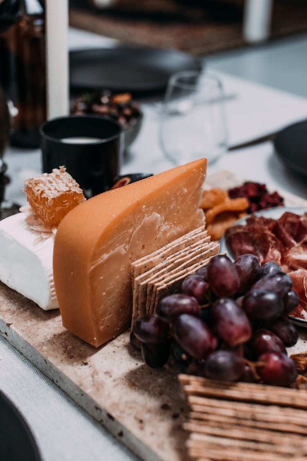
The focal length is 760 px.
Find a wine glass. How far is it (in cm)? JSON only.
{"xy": [193, 117], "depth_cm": 92.3}
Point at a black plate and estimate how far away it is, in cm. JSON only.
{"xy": [126, 68], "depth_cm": 119.9}
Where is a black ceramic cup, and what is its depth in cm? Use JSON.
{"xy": [84, 150], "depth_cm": 74.3}
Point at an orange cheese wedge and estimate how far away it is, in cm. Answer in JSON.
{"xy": [118, 246], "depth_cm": 59.6}
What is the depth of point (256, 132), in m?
1.061
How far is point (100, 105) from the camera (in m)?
0.954
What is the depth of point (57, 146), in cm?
74.3
